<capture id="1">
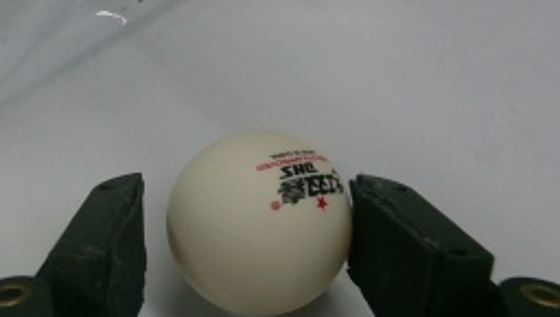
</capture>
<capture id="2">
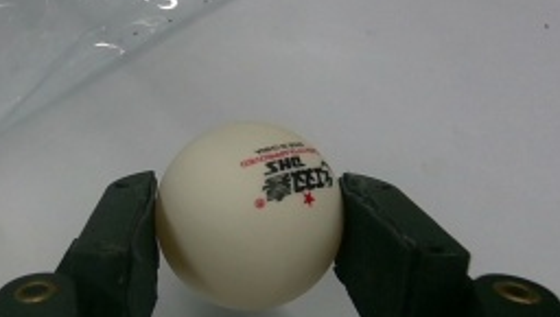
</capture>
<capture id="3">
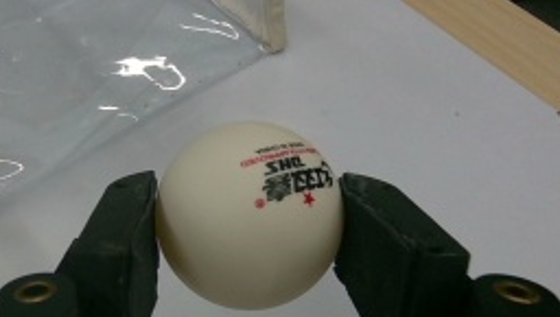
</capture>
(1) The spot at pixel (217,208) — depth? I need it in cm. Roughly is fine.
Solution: 8 cm
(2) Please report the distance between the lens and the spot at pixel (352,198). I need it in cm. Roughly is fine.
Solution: 9 cm
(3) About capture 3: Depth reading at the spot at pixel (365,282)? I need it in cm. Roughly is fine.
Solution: 8 cm
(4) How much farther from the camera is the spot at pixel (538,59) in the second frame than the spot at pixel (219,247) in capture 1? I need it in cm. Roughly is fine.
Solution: 12 cm
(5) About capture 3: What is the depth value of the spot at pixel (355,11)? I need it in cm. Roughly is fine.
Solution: 31 cm
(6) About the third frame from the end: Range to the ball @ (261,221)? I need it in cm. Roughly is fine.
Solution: 8 cm
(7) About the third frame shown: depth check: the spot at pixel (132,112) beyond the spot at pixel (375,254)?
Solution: yes
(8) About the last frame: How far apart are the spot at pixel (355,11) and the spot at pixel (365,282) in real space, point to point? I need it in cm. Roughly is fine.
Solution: 25 cm
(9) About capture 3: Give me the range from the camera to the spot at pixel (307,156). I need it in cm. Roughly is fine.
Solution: 9 cm
